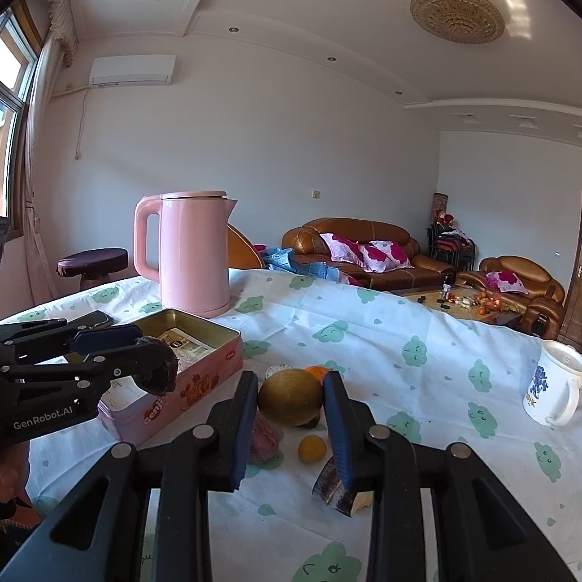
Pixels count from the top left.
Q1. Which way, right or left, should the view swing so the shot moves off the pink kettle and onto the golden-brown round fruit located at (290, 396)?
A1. right

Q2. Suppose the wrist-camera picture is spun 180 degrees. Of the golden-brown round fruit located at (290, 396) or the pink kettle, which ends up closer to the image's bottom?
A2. the pink kettle

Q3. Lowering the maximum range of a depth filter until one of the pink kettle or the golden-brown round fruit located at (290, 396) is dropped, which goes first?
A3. the pink kettle

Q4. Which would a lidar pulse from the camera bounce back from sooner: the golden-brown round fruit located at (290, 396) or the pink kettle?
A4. the golden-brown round fruit

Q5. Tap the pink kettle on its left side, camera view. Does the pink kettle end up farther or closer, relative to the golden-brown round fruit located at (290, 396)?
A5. closer

